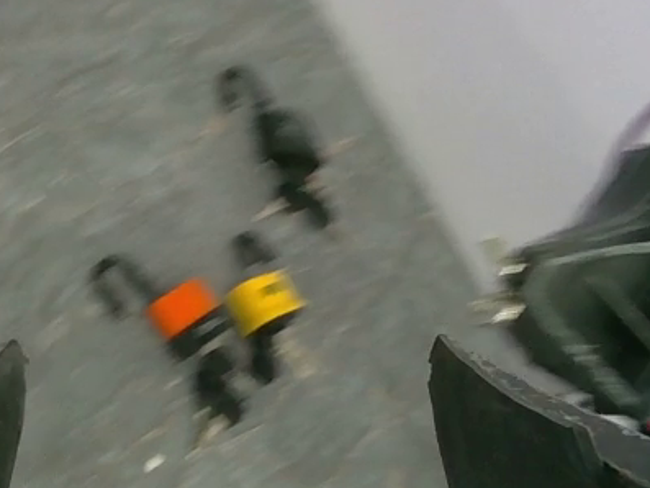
depth of pixel (159, 56)
Report lengths in meters.
0.583 m.

Could you figure out which of pixel (225, 167) and pixel (328, 115) is farther away?
Pixel (328, 115).

please estimate depth for pixel (423, 138)
Report lengths in meters.
0.819 m.

Say the depth of pixel (212, 213). Report lengths in meters.
0.540 m.

How far does pixel (621, 377) lie from the point of view of this shot in meters?
0.259 m.

Distance, pixel (212, 213) to pixel (436, 35) in meters?
0.388 m.

